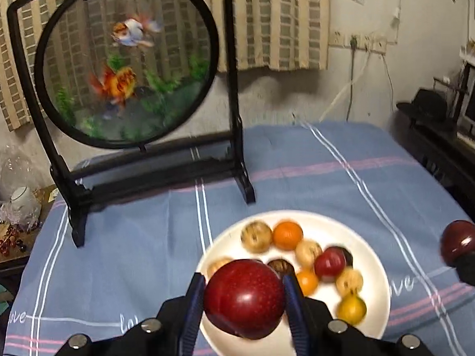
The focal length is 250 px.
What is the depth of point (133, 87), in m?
0.33
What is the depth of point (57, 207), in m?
0.46
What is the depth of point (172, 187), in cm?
48.9
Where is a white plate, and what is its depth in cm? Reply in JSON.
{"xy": [380, 282], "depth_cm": 29.1}
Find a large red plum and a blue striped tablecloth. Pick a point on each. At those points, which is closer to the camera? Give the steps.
Large red plum: pixel (245, 297), depth ≈ 10.0 cm
Blue striped tablecloth: pixel (129, 249), depth ≈ 38.1 cm
Compare the depths: 10.0 < 38.1
Answer: large red plum
